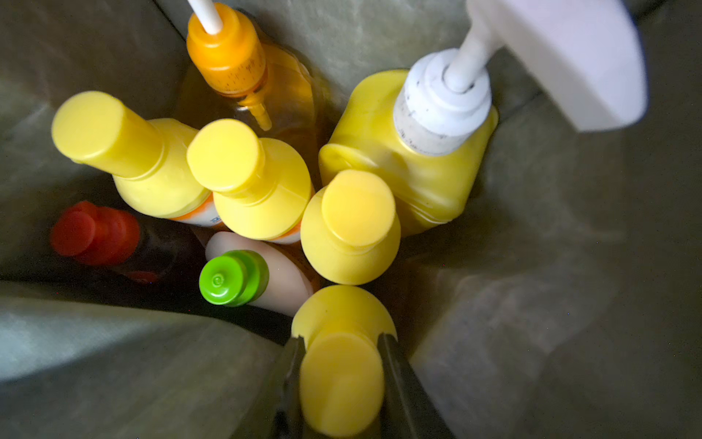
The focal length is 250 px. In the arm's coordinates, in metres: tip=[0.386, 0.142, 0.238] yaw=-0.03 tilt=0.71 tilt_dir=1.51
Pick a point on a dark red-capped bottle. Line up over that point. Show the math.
Dark red-capped bottle: at (94, 233)
Where the gripper would land: (343, 351)
Gap right in the image ≈ -0.126 m
Gap up in the image ≈ 0.045 m
Image right, in the arm's axes = (cos(yaw), sin(yaw)) = (cos(-0.03), sin(-0.03)) = (1.000, -0.030)
Image up, in the arm's axes = (-sin(yaw), cos(yaw)) = (0.030, 1.000)
Move = gap right × image right + gap up × image up = -0.126 × (1.000, -0.030) + 0.045 × (0.030, 1.000) = (-0.125, 0.049) m
Goal = tip + move = (0.386, 0.142) + (-0.125, 0.049) = (0.261, 0.191) m
Distance to move = √((-0.125)² + 0.049²) = 0.134 m
Lined up already (within 0.02 m)? 0.134 ≥ 0.02, so no
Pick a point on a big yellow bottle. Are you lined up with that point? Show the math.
Big yellow bottle: at (399, 160)
Where the gripper would land: (343, 351)
Gap right in the image ≈ 0.029 m
Gap up in the image ≈ 0.081 m
Image right, in the arm's axes = (cos(yaw), sin(yaw)) = (cos(-0.03), sin(-0.03)) = (1.000, -0.030)
Image up, in the arm's axes = (-sin(yaw), cos(yaw)) = (0.030, 1.000)
Move = gap right × image right + gap up × image up = 0.029 × (1.000, -0.030) + 0.081 × (0.030, 1.000) = (0.031, 0.080) m
Goal = tip + move = (0.386, 0.142) + (0.031, 0.080) = (0.417, 0.222) m
Distance to move = √(0.031² + 0.080²) = 0.086 m
Lined up (within 0.02 m)? 0.086 ≥ 0.02, so no
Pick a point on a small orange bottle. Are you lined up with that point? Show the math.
Small orange bottle: at (233, 60)
Where the gripper would land: (343, 351)
Gap right in the image ≈ -0.059 m
Gap up in the image ≈ 0.129 m
Image right, in the arm's axes = (cos(yaw), sin(yaw)) = (cos(-0.03), sin(-0.03)) = (1.000, -0.030)
Image up, in the arm's axes = (-sin(yaw), cos(yaw)) = (0.030, 1.000)
Move = gap right × image right + gap up × image up = -0.059 × (1.000, -0.030) + 0.129 × (0.030, 1.000) = (-0.055, 0.131) m
Goal = tip + move = (0.386, 0.142) + (-0.055, 0.131) = (0.331, 0.273) m
Distance to move = √((-0.055)² + 0.131²) = 0.142 m
Lined up (within 0.02 m)? 0.142 ≥ 0.02, so no
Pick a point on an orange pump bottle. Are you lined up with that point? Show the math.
Orange pump bottle: at (247, 75)
Where the gripper would land: (343, 351)
Gap right in the image ≈ -0.055 m
Gap up in the image ≈ 0.129 m
Image right, in the arm's axes = (cos(yaw), sin(yaw)) = (cos(-0.03), sin(-0.03)) = (1.000, -0.030)
Image up, in the arm's axes = (-sin(yaw), cos(yaw)) = (0.030, 1.000)
Move = gap right × image right + gap up × image up = -0.055 × (1.000, -0.030) + 0.129 × (0.030, 1.000) = (-0.051, 0.131) m
Goal = tip + move = (0.386, 0.142) + (-0.051, 0.131) = (0.335, 0.273) m
Distance to move = √((-0.051)² + 0.131²) = 0.141 m
Lined up (within 0.02 m)? 0.141 ≥ 0.02, so no
